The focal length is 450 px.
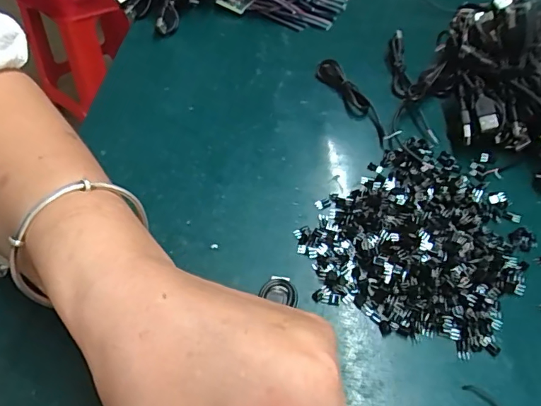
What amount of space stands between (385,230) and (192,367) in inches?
7.74

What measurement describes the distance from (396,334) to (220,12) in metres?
0.425

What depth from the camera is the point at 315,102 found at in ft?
1.393

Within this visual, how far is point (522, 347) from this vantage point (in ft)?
0.877

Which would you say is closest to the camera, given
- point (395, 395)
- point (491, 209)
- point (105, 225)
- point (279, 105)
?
point (105, 225)

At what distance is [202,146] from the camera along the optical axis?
1.226 ft

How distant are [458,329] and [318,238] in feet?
0.338

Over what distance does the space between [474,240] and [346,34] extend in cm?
31.4

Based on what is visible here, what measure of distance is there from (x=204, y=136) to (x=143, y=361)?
262mm

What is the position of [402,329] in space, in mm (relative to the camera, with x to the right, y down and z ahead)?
(79, 76, 269)

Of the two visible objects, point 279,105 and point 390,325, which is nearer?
point 390,325

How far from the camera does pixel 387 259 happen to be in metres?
0.294

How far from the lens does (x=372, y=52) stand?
0.501 meters

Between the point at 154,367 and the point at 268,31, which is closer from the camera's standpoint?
the point at 154,367

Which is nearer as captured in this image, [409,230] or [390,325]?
[390,325]

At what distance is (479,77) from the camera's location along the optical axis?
1.278ft

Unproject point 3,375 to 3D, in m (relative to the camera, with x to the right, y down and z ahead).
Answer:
(-0.145, 0.094, 0.244)

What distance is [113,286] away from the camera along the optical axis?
0.161 meters

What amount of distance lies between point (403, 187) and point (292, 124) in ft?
0.385

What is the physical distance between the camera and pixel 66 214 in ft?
0.612

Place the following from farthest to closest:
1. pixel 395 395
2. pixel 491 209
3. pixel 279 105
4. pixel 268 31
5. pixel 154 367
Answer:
pixel 268 31 → pixel 279 105 → pixel 491 209 → pixel 395 395 → pixel 154 367

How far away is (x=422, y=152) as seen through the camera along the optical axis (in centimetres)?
37.6

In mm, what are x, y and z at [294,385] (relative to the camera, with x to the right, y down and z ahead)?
(7, 57, 140)
